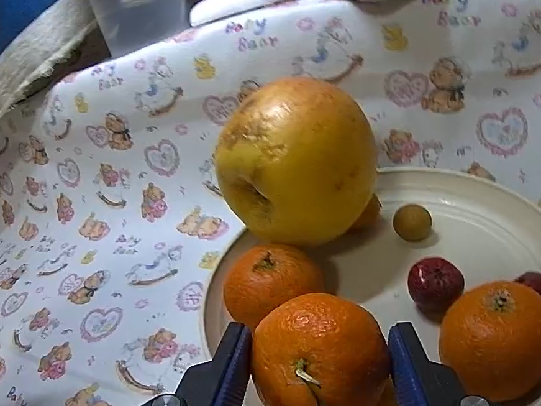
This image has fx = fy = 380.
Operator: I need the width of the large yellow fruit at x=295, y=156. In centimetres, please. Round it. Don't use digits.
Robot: Nine centimetres
